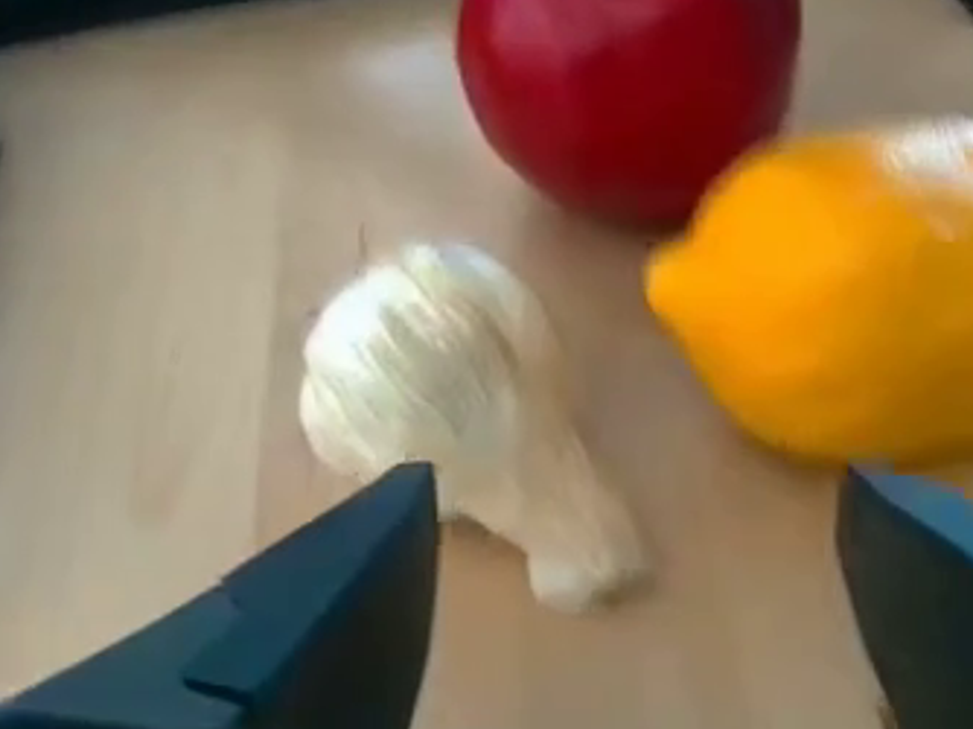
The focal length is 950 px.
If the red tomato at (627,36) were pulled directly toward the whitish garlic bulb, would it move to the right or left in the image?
Left
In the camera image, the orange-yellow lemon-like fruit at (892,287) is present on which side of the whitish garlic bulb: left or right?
Right
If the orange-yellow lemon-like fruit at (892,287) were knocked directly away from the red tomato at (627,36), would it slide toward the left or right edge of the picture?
Right
